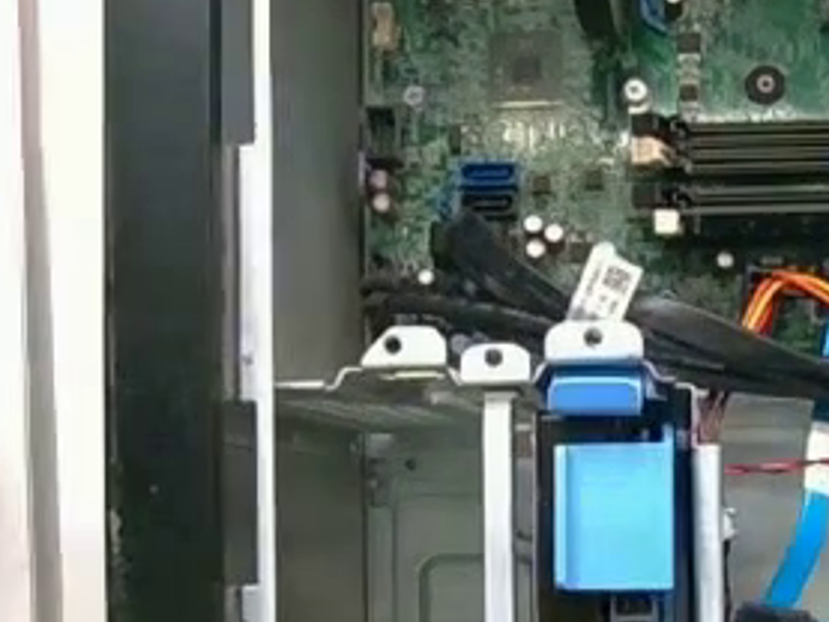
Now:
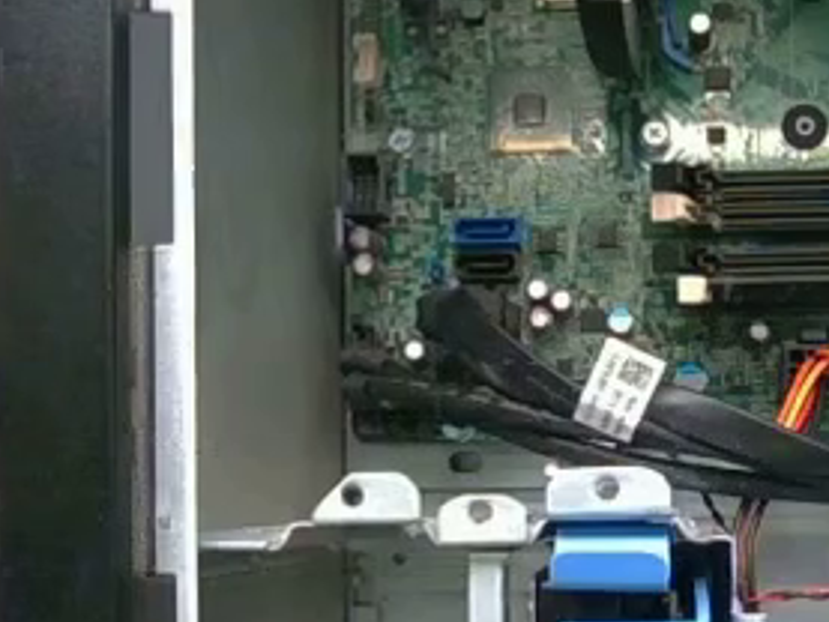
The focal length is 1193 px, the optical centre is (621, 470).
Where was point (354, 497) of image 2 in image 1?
[394, 346]
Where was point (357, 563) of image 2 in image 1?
[374, 469]
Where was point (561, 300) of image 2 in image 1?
[553, 233]
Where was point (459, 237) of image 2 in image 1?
[465, 180]
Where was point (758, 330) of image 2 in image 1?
[724, 259]
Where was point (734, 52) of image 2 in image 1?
[704, 19]
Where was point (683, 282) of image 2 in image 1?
[659, 216]
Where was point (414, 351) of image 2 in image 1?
[425, 277]
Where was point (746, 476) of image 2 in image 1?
[711, 372]
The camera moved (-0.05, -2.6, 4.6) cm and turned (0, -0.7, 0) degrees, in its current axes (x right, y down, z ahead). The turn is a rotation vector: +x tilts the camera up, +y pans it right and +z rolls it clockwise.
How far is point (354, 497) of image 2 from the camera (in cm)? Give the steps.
In image 1: (394, 346)
Lens distortion: small
With the camera's turn undone = (394, 346) rotated by (0, 0.7, 0) degrees = (409, 346)
Disparity in y = 346 - 497 = -151 px
Pixels from centre = 346 - 470 = -124 px
Depth = (focal length * move down - pixels from centre * move ahead) / disparity = (1193 * (-2.6) - (-124) * 4.6) / (-151) = (-3101.8 - (-570.4)) / (-151) = -2531.4 / (-151) = 16.8 cm
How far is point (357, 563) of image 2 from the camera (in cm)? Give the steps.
In image 1: (374, 469)
Lens distortion: small
With the camera's turn undone = (374, 469) rotated by (0, 0.7, 0) degrees = (389, 469)
Disparity in y = 469 - 563 = -94 px
Pixels from centre = 469 - 470 = -1 px
Depth = (focal length * move down - pixels from centre * move ahead) / disparity = (1193 * (-2.6) - (-1) * 4.6) / (-94) = (-3101.8 - (-4.6)) / (-94) = -3097.2 / (-94) = 32.9 cm
